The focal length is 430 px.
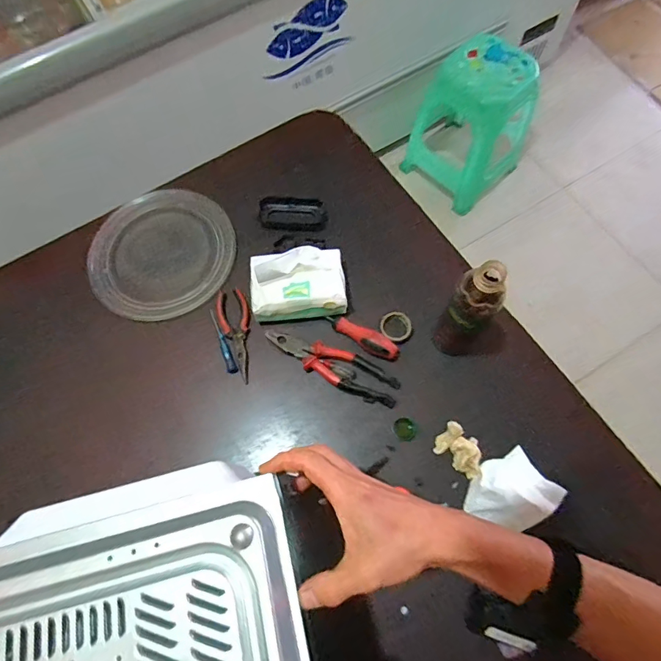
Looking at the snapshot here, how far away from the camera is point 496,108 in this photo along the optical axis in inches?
52.34

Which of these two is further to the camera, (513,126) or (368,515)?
(513,126)

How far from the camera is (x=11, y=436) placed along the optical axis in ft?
2.049

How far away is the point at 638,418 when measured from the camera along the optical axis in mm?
1475

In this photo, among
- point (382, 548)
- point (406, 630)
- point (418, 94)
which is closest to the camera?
point (382, 548)

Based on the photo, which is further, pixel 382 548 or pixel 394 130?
pixel 394 130

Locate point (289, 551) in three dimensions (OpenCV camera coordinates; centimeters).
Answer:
(-3.3, 18.1, 35.1)

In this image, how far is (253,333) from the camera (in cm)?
66.2

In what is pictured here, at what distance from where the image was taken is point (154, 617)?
0.328 m

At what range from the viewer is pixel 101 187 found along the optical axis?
1351 mm

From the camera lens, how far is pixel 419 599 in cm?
53.6

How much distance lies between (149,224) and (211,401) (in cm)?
34.4

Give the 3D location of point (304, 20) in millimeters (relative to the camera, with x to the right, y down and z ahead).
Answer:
(-67, -796, 1101)

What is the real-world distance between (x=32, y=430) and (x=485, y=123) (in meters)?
1.422

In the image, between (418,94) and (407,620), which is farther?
(418,94)

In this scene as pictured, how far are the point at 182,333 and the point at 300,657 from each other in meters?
0.481

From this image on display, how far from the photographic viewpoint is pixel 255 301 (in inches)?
24.96

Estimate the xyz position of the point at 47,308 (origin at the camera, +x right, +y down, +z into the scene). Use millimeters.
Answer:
(-475, -36, 719)

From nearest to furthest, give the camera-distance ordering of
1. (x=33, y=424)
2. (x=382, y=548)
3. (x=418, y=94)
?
(x=382, y=548), (x=33, y=424), (x=418, y=94)

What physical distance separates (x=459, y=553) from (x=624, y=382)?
1.508 meters

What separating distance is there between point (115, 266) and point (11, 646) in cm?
55.1

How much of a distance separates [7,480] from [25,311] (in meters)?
0.276

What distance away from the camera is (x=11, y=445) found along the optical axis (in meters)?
0.620
